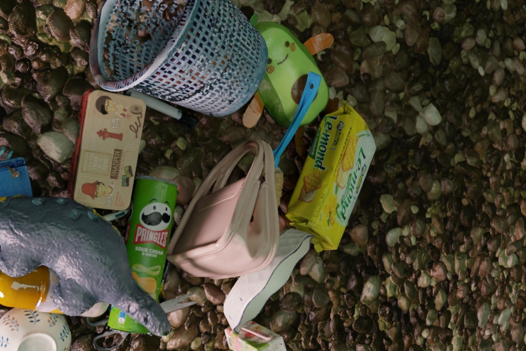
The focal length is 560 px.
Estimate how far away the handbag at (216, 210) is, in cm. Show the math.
Opposite edges: (265, 141), (195, 276)
Physical size across the view ≈ 23.7 cm
Apparent size = sqrt((265 - 195)^2 + (276 - 141)^2) = 152 px
Distance = focal length * physical size / apparent size = 560 * 23.7 / 152 = 87.3 cm
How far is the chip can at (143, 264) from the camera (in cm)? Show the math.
Opposite edges: (159, 178), (130, 332)
Physical size across the view ≈ 24.0 cm
Apparent size = sqrt((159 - 130)^2 + (332 - 178)^2) = 157 px
Distance = focal length * physical size / apparent size = 560 * 24.0 / 157 = 85.6 cm
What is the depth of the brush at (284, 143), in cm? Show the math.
Opposite edges: (318, 74), (276, 198)
Physical size across the view ≈ 21.6 cm
Apparent size = sqrt((318 - 276)^2 + (198 - 74)^2) = 131 px
Distance = focal length * physical size / apparent size = 560 * 21.6 / 131 = 92.3 cm
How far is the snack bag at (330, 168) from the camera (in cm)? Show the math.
Opposite edges: (361, 116), (312, 242)
Physical size across the view ≈ 24.1 cm
Apparent size = sqrt((361 - 312)^2 + (242 - 116)^2) = 135 px
Distance = focal length * physical size / apparent size = 560 * 24.1 / 135 = 100.0 cm
